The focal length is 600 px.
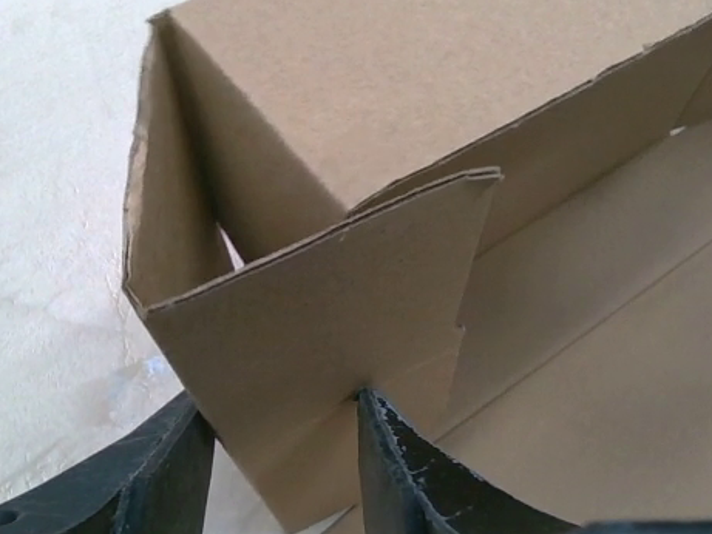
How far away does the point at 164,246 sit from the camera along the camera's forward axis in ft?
0.362

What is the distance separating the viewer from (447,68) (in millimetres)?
106

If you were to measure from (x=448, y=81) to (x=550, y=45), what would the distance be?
20 mm

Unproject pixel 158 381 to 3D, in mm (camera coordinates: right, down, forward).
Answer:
(-86, 50, 255)

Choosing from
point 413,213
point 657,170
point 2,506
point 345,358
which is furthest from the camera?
point 657,170

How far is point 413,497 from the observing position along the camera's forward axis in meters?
0.080

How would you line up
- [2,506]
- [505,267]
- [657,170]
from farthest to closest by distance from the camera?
[657,170] → [505,267] → [2,506]

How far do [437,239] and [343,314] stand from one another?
2.2 centimetres

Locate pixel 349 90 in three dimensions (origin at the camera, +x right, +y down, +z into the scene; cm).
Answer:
(-0.1, -3.0, 10.4)

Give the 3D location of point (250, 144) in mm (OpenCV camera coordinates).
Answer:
(-20, -23, 112)

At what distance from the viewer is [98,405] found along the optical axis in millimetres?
246

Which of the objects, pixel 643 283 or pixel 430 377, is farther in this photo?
pixel 643 283

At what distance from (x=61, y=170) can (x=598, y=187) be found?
0.287 meters

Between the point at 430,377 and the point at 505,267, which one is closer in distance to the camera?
the point at 430,377

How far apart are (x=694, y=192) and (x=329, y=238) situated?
1.004 ft

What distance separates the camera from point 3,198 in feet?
0.988

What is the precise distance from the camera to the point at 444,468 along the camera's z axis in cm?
9.2

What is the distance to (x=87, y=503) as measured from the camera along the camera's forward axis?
75 mm

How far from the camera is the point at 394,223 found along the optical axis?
9.8 centimetres

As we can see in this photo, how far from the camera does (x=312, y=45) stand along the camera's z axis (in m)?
0.109

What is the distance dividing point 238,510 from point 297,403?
12.0 centimetres

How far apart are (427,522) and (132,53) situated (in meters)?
0.374

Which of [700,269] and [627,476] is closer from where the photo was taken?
[627,476]
